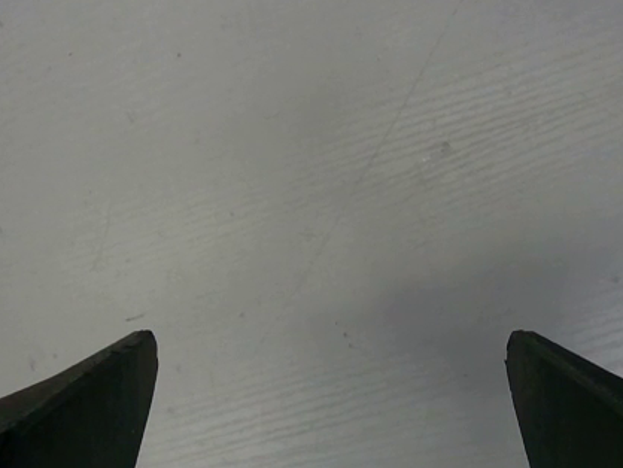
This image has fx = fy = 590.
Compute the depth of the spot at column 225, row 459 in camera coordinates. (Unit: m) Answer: 0.246 metres
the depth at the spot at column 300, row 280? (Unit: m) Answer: 0.232 metres
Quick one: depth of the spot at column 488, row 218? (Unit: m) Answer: 0.209 metres
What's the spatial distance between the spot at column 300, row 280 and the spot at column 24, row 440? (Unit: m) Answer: 0.151 metres
